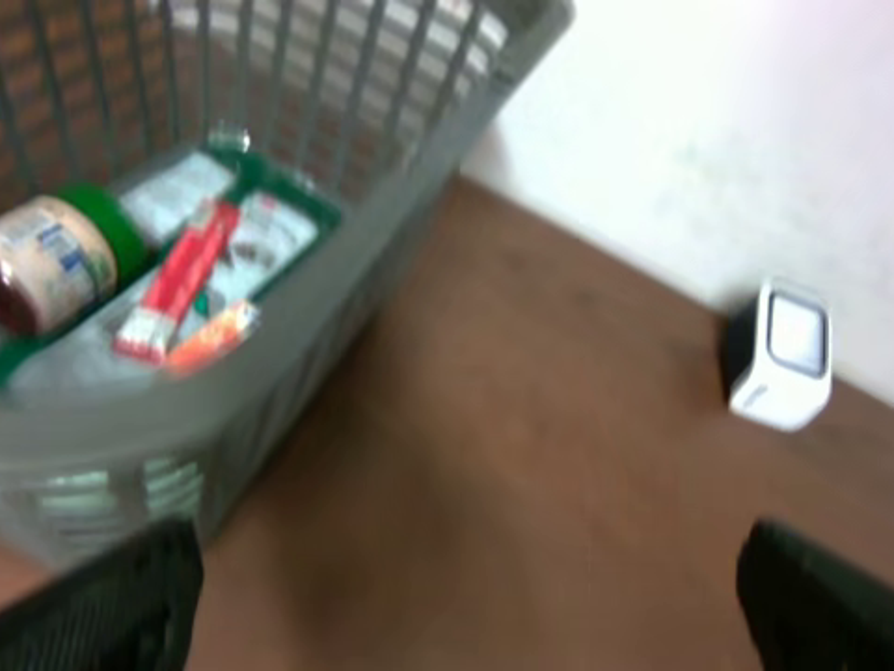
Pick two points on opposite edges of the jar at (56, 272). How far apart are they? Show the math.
Physical span ≈ 7.1 cm
Endpoints: (21, 205), (78, 314)
Apparent span = √((78 − 21)² + (314 − 205)²) = 123 px
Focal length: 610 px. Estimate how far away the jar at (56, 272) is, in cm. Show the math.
Depth = focal length × physical span / apparent span = 610 × 7.1 / 123 = 35.2 cm
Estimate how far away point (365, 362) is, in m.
0.504
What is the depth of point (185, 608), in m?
0.094
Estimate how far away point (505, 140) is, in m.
0.671
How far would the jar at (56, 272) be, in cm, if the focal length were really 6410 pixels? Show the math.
Depth = focal length × physical span / apparent span = 6410 × 7.1 / 123 = 370.0 cm
